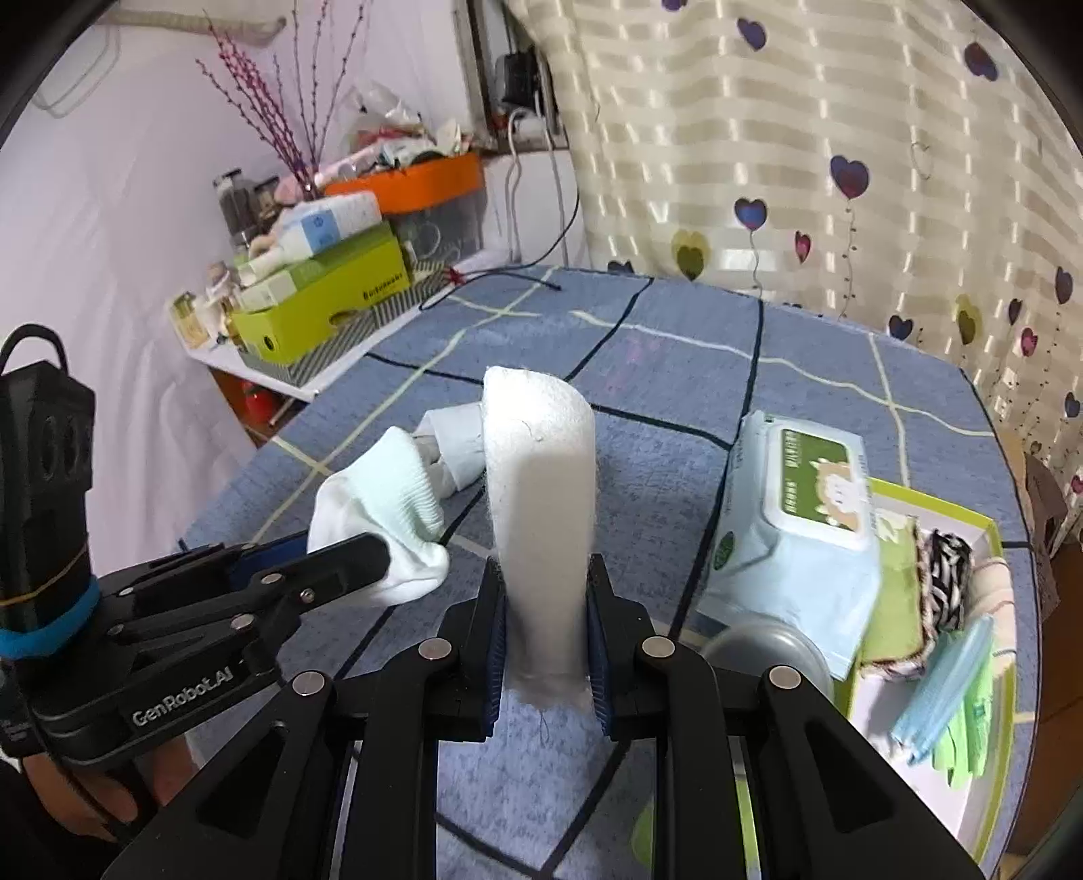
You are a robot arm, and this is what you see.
Tell me which of the cream sock at (539, 423) and the wipes pack sits nearer to the lens. Reply in plain English.
Between the cream sock at (539, 423) and the wipes pack, the lens is nearest to the cream sock.
I need the width of the cream sock at (539, 423). Reply in plain English.
The width across the cream sock at (539, 423) works out to 24 mm.
